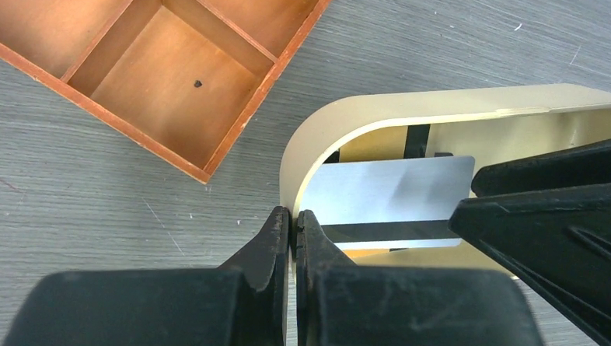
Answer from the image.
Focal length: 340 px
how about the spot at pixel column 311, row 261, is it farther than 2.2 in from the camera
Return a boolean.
true

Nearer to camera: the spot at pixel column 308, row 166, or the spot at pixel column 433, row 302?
spot at pixel column 433, row 302

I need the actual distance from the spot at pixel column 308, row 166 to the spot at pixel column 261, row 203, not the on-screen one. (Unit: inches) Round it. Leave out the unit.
5

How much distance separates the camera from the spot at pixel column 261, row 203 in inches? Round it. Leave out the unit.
10

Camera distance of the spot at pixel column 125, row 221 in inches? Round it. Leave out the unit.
9

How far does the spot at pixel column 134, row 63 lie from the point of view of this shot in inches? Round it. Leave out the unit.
9

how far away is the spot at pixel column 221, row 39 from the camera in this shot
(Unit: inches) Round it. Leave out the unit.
9

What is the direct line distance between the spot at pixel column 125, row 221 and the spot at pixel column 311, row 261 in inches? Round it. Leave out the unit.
7

